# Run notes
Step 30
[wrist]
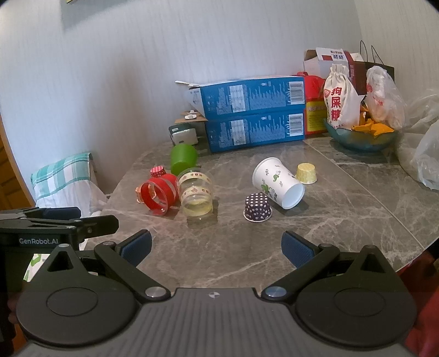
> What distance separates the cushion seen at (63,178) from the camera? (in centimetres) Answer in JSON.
{"result_cm": 75.0}
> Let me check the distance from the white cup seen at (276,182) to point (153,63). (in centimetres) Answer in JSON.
{"result_cm": 67.9}
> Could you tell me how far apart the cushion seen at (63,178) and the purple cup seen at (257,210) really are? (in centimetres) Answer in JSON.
{"result_cm": 88.7}
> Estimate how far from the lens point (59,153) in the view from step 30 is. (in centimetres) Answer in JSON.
{"result_cm": 80.0}
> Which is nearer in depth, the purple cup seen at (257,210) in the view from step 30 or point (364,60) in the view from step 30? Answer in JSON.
{"result": "purple cup seen at (257,210) in the view from step 30"}
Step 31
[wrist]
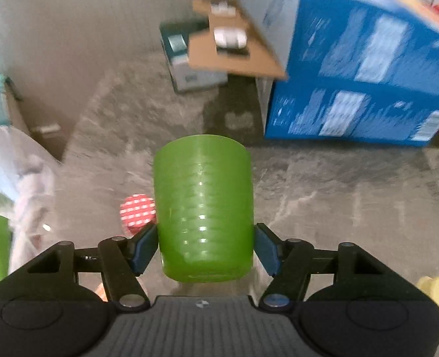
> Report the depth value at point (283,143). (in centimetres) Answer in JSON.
{"result_cm": 31.2}
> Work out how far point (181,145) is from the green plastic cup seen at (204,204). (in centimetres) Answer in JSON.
{"result_cm": 3.5}
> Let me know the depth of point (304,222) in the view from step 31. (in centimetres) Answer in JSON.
{"result_cm": 25.9}
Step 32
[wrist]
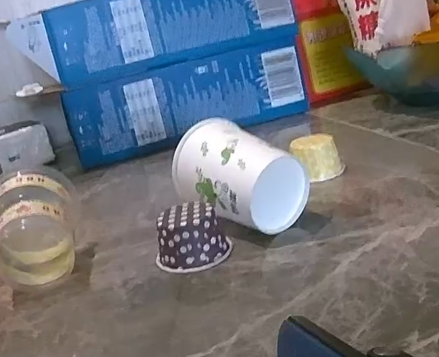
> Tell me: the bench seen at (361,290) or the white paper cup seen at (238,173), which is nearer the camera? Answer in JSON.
{"result": "bench"}
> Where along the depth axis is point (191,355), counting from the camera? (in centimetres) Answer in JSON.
{"result_cm": 21.6}
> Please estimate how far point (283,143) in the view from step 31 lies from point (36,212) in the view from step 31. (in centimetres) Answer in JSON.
{"result_cm": 55.7}
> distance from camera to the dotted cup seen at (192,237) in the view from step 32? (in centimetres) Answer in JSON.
{"result_cm": 29.3}
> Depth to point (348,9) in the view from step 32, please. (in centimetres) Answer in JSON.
{"result_cm": 54.1}
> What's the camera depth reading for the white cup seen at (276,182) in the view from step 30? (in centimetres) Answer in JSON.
{"result_cm": 32.1}
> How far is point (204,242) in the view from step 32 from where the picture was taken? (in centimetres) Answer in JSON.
{"result_cm": 29.5}
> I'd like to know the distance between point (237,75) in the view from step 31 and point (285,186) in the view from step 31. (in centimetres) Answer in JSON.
{"result_cm": 20.9}
